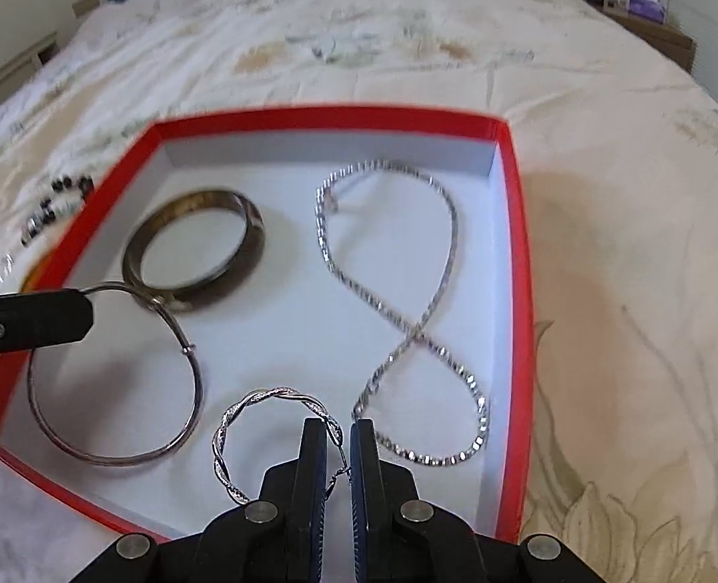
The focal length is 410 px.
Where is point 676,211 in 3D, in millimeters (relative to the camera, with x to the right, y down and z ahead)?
(171, -47, 171)

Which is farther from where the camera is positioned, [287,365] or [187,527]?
[287,365]

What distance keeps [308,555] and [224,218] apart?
182 mm

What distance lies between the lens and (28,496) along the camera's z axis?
12.5 cm

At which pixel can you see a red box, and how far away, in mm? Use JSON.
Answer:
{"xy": [520, 243], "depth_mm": 138}

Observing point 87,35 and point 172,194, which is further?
point 87,35

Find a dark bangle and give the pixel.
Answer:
[193,251]

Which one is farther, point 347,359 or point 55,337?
point 347,359

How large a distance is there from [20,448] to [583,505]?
231 mm

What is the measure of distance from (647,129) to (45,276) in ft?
1.23

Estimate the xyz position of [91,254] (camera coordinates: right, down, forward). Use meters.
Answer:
(-0.141, -0.023, 0.185)

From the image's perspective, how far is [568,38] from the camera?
388mm

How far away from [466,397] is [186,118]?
8.33 inches

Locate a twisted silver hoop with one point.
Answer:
[255, 411]

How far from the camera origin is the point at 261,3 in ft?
2.08

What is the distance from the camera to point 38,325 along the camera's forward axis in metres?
0.11

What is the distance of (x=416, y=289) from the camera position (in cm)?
17.3

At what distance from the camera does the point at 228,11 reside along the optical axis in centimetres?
63.2

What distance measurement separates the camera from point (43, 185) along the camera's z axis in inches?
11.85

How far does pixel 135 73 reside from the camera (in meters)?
0.45

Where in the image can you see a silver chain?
(408,297)

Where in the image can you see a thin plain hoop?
(114, 377)
